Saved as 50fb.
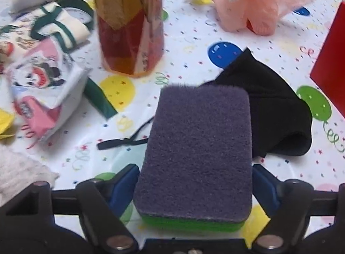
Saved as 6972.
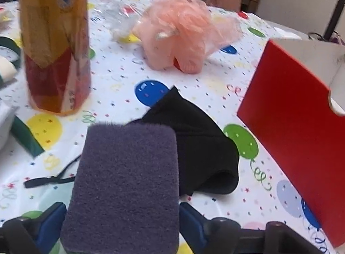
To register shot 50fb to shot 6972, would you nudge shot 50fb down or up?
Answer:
down
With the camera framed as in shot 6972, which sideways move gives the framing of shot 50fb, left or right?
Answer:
left
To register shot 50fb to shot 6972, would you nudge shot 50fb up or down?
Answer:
down
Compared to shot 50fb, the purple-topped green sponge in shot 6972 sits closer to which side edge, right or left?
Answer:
left
